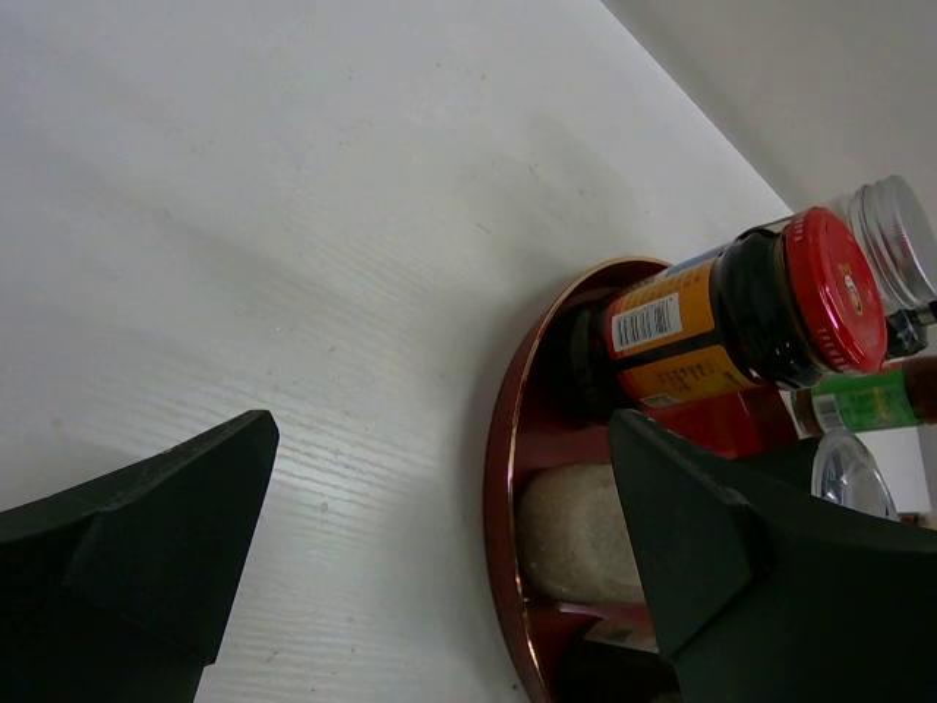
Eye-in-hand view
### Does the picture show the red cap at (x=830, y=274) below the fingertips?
No.

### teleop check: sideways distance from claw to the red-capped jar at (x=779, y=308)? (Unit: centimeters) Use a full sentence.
The left/right gap between the gripper fingers and the red-capped jar at (x=779, y=308) measures 12.1cm right.

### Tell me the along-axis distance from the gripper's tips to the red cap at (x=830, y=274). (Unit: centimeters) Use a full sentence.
In the gripper's forward direction, the gap from the tips to the red cap at (x=830, y=274) measures 6.9cm.

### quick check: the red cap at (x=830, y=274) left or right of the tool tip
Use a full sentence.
To line up with the red cap at (x=830, y=274), the gripper must shift right.

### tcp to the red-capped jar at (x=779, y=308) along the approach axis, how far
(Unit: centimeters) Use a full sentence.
Along where the gripper points, the separation between its tips and the red-capped jar at (x=779, y=308) is 6.2cm.

